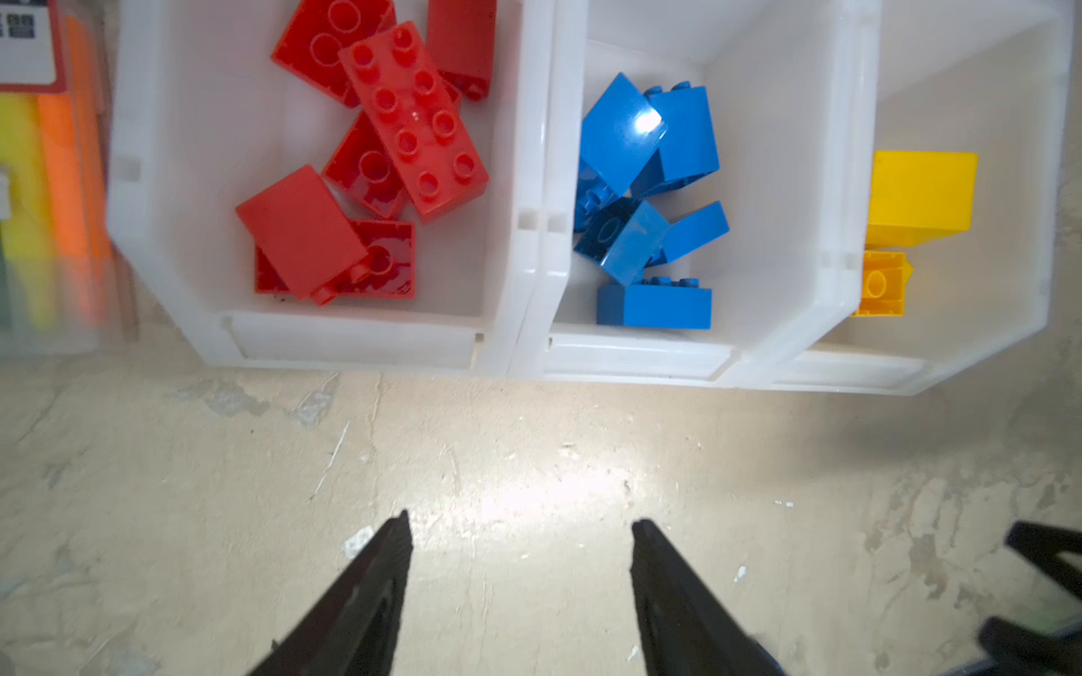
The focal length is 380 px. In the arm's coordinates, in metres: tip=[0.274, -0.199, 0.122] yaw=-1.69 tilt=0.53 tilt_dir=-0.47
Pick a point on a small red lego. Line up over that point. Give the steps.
Small red lego: at (328, 24)
Spot straight below the gripper: (474, 434)
Offset right in the picture ≈ -0.065 m
Offset up in the picture ≈ 0.174 m
Picture right, in the arm's axes = (cos(yaw), sin(yaw)) = (cos(-1.69), sin(-1.69)) = (-0.119, -0.993)
Picture up, in the arm's axes = (-sin(yaw), cos(yaw)) = (0.993, -0.119)
Move = offset right × picture right + offset up × picture up = -0.065 × (-0.119, -0.993) + 0.174 × (0.993, -0.119) = (0.181, 0.044) m
New position = tip + move = (0.274, -0.199) + (0.181, 0.044) = (0.455, -0.155) m
Distance to move = √(0.181² + 0.044²) = 0.186 m
Lined up before the move (within 0.02 m)? 0.186 ≥ 0.02, so no
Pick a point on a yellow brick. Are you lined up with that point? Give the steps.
Yellow brick: at (922, 184)
Spot straight below the gripper: (474, 434)
Offset right in the picture ≈ 0.187 m
Offset up in the picture ≈ 0.110 m
Picture right, in the arm's axes = (cos(yaw), sin(yaw)) = (cos(-1.69), sin(-1.69)) = (-0.119, -0.993)
Picture up, in the arm's axes = (-sin(yaw), cos(yaw)) = (0.993, -0.119)
Move = offset right × picture right + offset up × picture up = 0.187 × (-0.119, -0.993) + 0.110 × (0.993, -0.119) = (0.087, -0.199) m
New position = tip + move = (0.274, -0.199) + (0.087, -0.199) = (0.361, -0.398) m
Distance to move = √(0.087² + (-0.199)²) = 0.217 m
Lined up (within 0.02 m)? 0.217 ≥ 0.02, so no
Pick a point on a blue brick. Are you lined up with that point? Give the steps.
Blue brick: at (655, 303)
Spot straight below the gripper: (474, 434)
Offset right in the picture ≈ 0.083 m
Offset up in the picture ≈ 0.063 m
Picture right, in the arm's axes = (cos(yaw), sin(yaw)) = (cos(-1.69), sin(-1.69)) = (-0.119, -0.993)
Picture up, in the arm's axes = (-sin(yaw), cos(yaw)) = (0.993, -0.119)
Move = offset right × picture right + offset up × picture up = 0.083 × (-0.119, -0.993) + 0.063 × (0.993, -0.119) = (0.053, -0.090) m
New position = tip + move = (0.274, -0.199) + (0.053, -0.090) = (0.327, -0.289) m
Distance to move = √(0.053² + (-0.090)²) = 0.104 m
Lined up (within 0.02 m)? 0.104 ≥ 0.02, so no
